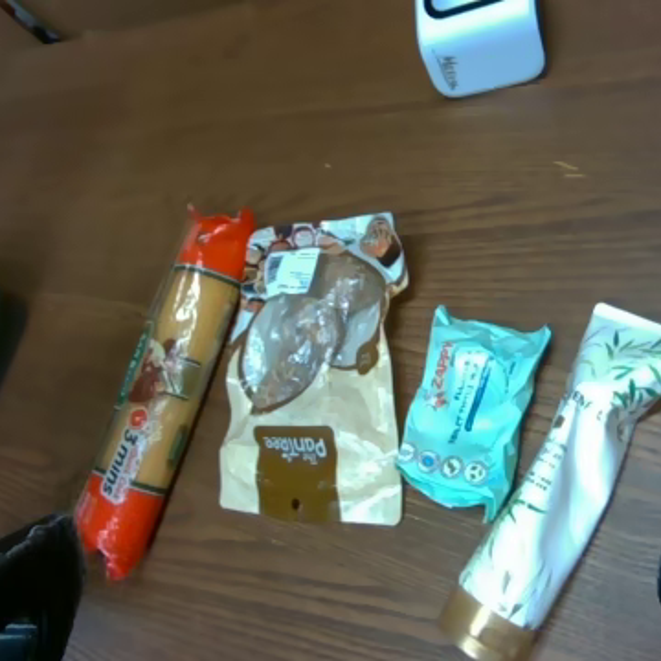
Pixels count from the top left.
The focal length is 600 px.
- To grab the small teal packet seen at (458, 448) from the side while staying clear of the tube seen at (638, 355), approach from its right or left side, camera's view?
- left
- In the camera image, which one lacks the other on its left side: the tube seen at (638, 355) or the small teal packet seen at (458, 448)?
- the small teal packet
